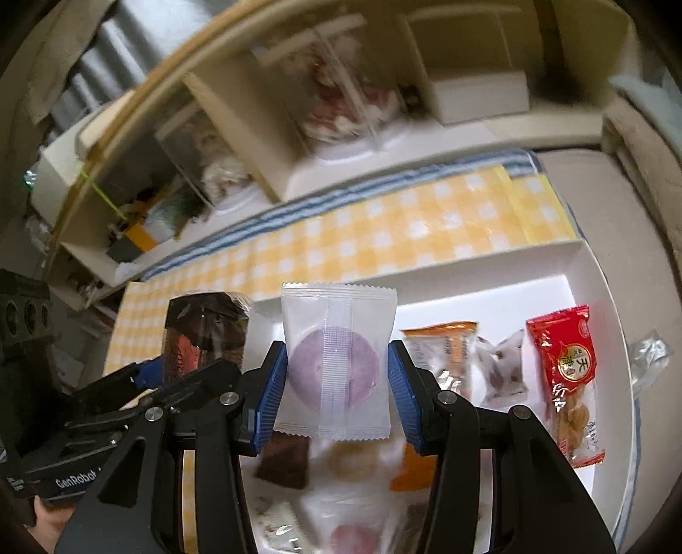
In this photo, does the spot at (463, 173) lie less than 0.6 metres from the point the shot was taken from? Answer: Yes.
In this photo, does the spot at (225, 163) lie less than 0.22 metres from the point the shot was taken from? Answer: No.
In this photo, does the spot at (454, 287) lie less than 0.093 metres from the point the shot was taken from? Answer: No.
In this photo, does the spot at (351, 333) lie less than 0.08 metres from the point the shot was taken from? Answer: No.
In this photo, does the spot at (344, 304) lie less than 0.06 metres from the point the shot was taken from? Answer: No.
